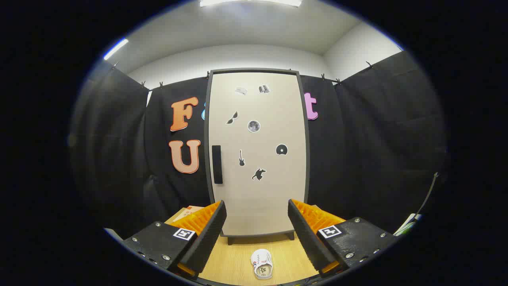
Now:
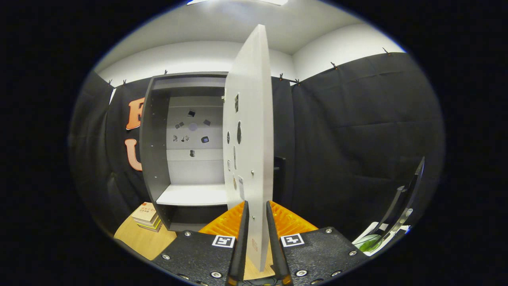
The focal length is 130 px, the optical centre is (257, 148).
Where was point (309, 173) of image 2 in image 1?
[359, 170]
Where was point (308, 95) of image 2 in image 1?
[352, 94]
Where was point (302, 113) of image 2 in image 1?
[349, 112]
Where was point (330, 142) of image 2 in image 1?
[376, 138]
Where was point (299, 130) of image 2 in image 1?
[349, 129]
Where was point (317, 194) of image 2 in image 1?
[365, 190]
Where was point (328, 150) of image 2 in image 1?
[375, 146]
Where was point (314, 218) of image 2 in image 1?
[360, 215]
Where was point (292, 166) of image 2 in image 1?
[343, 164]
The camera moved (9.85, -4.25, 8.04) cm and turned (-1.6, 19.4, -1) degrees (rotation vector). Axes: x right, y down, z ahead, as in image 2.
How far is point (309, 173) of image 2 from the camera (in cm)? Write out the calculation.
In image 1: (359, 170)
Lens distortion: too large to triangulate
Depth by eye ≈ 105.3 cm
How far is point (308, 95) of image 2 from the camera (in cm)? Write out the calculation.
In image 1: (352, 94)
Lens distortion: too large to triangulate
Depth by eye ≈ 103.4 cm
